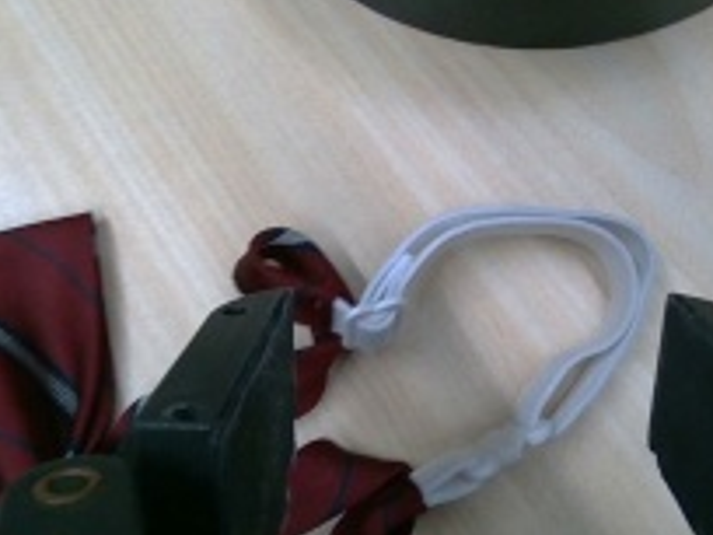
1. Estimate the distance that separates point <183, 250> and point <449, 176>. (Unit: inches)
2.3 inches.
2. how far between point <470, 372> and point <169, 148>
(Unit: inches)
3.1 inches.
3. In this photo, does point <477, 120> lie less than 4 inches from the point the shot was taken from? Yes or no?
No.
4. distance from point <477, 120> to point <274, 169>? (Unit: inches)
1.7 inches.
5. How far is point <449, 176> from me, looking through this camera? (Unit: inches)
6.3 inches.
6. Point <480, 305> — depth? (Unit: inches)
6.1 inches.
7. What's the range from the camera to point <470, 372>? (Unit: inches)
6.0 inches.
